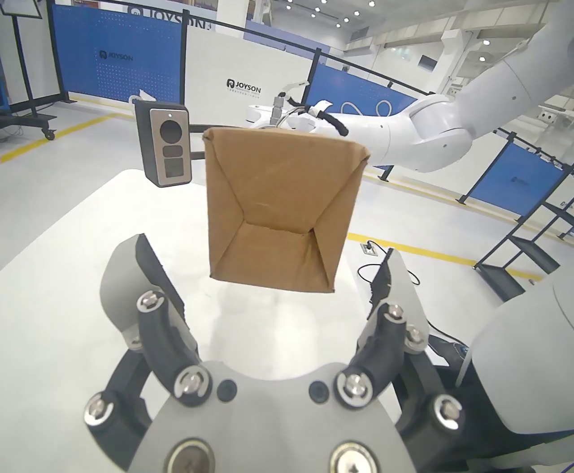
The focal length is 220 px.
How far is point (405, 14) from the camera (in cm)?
375.5
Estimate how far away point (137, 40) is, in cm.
215.0
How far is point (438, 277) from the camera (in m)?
1.65
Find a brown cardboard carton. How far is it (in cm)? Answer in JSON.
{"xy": [281, 191], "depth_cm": 10.6}
